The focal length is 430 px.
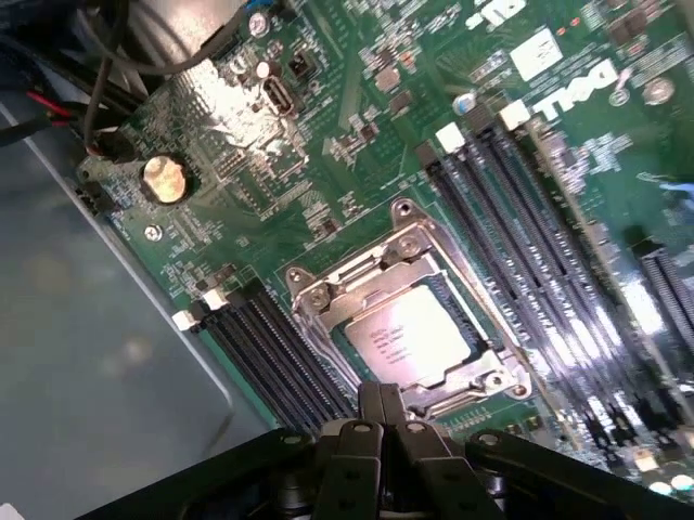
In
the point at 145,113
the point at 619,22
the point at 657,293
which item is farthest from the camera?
the point at 145,113

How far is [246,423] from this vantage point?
0.212 metres

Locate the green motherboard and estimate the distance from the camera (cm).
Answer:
[358, 98], 16.0 cm

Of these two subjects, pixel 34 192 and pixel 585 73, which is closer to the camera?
pixel 585 73

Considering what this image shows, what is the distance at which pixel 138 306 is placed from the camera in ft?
0.634

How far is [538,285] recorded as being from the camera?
167 mm

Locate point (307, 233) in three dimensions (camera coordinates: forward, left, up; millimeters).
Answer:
(182, 17, 13)

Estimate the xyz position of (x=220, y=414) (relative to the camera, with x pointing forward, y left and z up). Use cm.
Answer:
(20.2, 6.0, -7.1)

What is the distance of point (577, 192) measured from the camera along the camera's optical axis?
15.6 centimetres

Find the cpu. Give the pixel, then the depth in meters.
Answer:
[410,328], 0.178 meters

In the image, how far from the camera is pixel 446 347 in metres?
0.178

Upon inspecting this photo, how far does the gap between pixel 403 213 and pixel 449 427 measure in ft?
0.339

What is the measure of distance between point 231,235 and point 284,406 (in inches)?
3.49

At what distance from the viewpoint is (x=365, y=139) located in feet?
0.539

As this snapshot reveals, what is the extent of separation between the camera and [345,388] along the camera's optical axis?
0.671 ft

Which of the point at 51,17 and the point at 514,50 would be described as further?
the point at 51,17

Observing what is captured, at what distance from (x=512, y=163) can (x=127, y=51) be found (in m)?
0.172

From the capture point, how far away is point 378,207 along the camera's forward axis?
0.566ft

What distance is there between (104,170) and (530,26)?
183 mm
